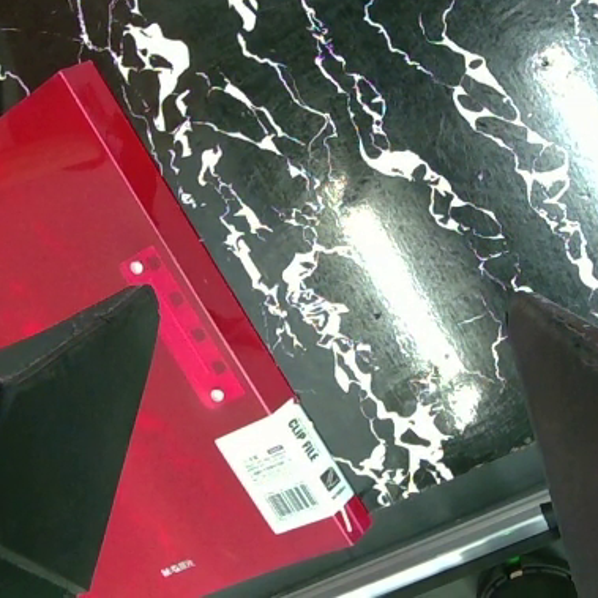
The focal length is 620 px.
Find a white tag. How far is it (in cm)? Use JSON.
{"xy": [280, 459], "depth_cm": 35.5}
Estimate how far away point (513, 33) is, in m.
0.305
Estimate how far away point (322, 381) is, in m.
0.356
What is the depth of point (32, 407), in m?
0.088
